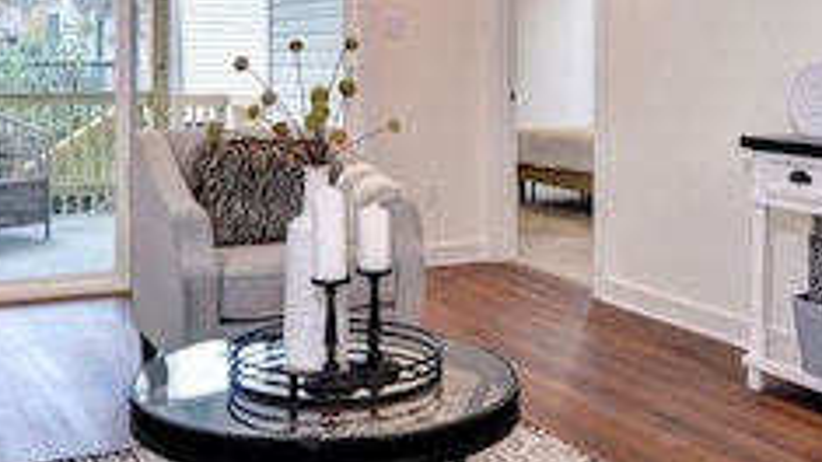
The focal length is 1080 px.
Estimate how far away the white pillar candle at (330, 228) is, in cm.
217.8
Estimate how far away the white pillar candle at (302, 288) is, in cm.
225.4
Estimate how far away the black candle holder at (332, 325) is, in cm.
225.0
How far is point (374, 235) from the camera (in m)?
2.217
